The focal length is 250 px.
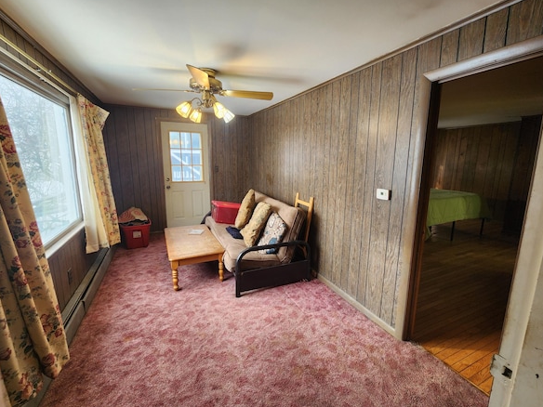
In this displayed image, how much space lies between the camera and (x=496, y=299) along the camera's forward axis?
246cm

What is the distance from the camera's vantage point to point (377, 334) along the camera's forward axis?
204cm

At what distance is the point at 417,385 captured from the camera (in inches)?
62.8

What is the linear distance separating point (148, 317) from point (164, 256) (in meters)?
1.38

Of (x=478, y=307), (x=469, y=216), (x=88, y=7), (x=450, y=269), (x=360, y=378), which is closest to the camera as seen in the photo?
(x=88, y=7)

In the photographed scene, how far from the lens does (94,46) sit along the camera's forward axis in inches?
74.5

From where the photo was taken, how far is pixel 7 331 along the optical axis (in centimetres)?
117

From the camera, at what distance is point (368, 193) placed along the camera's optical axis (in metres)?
2.14

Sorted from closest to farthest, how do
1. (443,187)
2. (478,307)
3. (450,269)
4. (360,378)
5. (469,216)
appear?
(360,378)
(478,307)
(450,269)
(469,216)
(443,187)

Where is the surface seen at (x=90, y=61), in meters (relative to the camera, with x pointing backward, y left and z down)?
(-2.20, 1.56, -1.23)

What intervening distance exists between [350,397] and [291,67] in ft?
8.14

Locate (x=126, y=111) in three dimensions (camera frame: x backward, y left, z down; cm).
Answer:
(-413, 233, -149)

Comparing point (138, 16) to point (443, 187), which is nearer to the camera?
point (138, 16)

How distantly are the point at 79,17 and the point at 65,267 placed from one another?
1.91m

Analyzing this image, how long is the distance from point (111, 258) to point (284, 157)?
106 inches

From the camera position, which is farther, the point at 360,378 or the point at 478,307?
the point at 478,307

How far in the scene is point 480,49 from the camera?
4.39 feet

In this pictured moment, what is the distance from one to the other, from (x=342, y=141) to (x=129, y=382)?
8.05 ft

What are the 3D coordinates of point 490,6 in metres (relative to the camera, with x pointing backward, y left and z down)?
(-1.24, -1.16, -1.04)

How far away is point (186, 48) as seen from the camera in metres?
1.86

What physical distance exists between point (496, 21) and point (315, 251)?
7.91 feet

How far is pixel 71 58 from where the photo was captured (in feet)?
7.03

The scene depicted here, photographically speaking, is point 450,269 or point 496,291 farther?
point 450,269
